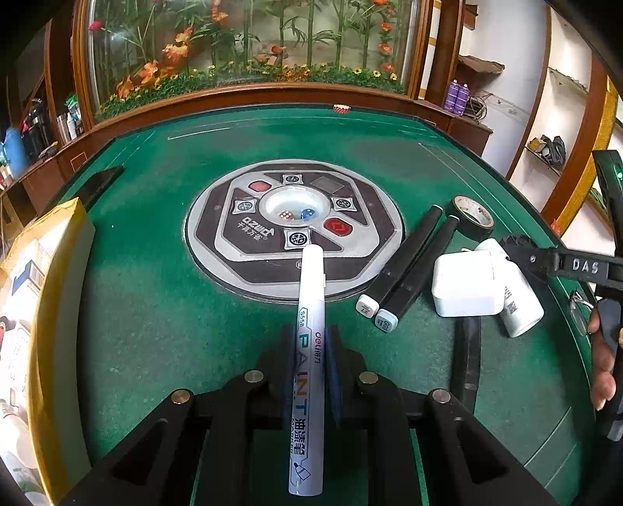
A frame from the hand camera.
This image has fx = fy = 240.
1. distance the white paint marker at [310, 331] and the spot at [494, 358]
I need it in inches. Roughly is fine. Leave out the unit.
5
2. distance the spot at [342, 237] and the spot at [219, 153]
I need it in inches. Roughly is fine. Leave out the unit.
9
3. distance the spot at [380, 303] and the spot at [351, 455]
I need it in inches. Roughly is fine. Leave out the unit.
3
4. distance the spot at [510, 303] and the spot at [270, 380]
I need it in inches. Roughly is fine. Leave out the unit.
6
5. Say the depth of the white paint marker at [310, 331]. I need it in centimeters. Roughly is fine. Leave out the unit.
11
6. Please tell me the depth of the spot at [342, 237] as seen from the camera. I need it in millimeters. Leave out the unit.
182
